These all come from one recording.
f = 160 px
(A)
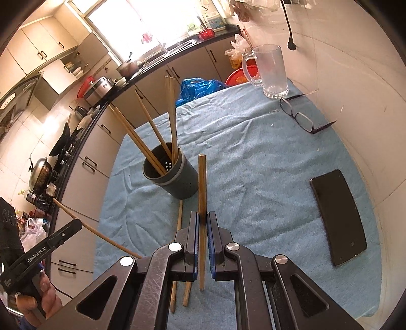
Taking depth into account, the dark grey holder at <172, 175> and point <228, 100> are 13.1 in apart.
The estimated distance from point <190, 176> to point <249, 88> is 14.6 in.
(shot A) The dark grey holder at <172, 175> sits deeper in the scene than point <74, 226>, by 3.7 in.
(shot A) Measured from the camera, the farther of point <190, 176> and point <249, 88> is point <249, 88>.
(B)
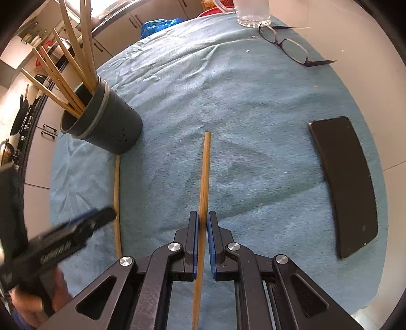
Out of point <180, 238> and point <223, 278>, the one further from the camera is point <180, 238>.
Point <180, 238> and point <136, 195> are 5.0 in apart.
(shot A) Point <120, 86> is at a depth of 51.7 in.
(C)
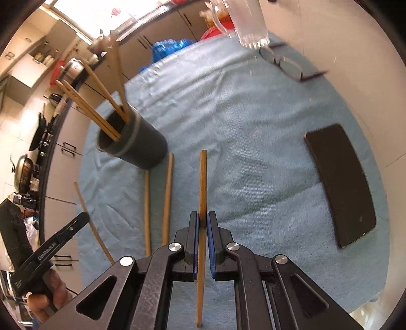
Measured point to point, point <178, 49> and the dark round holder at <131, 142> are 23.3 in apart.
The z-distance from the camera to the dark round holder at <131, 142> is 7.8 in.
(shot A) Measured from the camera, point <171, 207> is 13.3 in away.
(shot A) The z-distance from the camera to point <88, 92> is 44.3 in.
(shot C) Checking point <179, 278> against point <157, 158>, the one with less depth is point <179, 278>.
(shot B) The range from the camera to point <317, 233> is 4.8 in.
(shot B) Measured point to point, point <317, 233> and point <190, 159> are 6.6 in apart.
